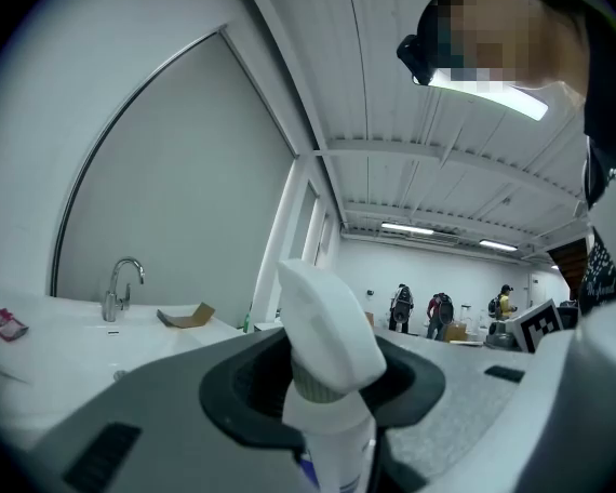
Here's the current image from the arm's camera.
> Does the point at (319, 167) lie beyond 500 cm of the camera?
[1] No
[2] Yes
[1] No
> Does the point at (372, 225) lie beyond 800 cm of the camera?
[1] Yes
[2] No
[2] No
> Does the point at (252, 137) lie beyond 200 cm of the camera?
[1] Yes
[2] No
[2] No
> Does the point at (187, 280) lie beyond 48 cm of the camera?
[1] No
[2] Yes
[2] Yes
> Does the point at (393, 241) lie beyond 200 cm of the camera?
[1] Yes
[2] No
[1] Yes
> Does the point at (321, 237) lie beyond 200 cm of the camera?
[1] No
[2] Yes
[2] Yes
